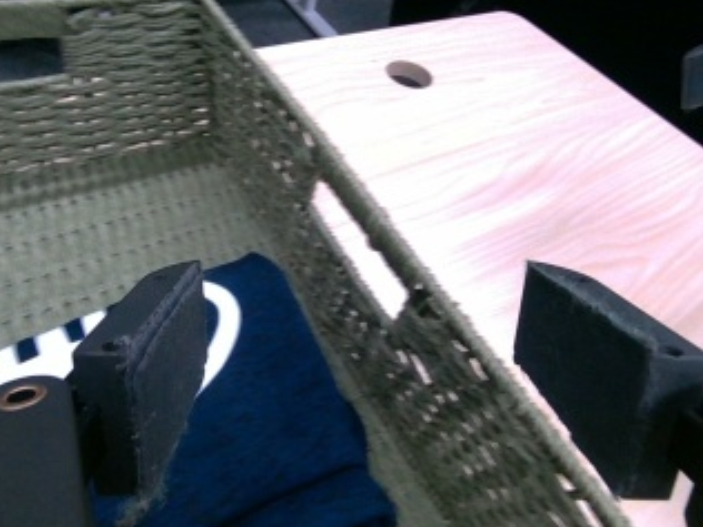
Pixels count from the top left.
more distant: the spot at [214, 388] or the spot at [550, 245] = the spot at [550, 245]
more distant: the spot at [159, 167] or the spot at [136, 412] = the spot at [159, 167]
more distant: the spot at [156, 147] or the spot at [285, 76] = the spot at [285, 76]
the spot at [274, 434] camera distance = 0.21 m
